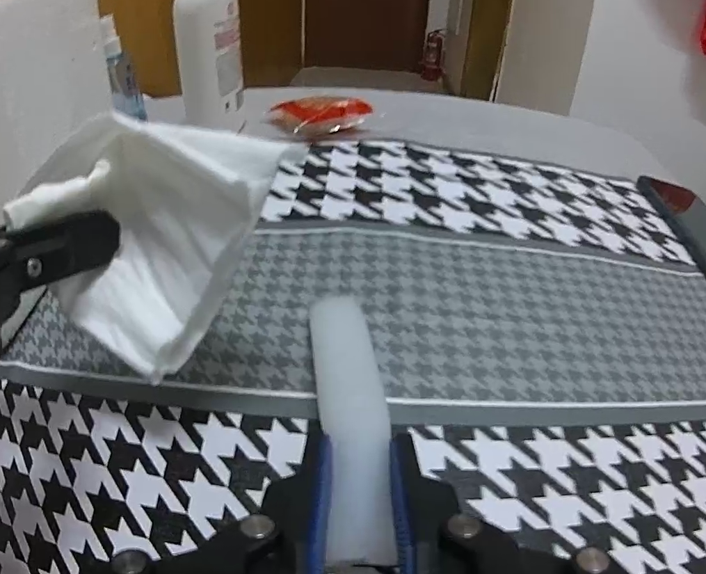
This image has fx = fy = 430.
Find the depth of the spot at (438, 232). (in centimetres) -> Close to 23 cm.
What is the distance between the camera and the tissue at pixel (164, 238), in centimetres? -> Estimated at 12 cm.
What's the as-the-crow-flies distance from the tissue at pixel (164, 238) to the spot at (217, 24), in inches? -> ~9 in
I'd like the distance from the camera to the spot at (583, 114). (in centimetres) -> It's 108 cm away.
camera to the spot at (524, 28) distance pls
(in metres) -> I'd estimate 1.40 m.
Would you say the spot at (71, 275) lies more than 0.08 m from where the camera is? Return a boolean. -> true
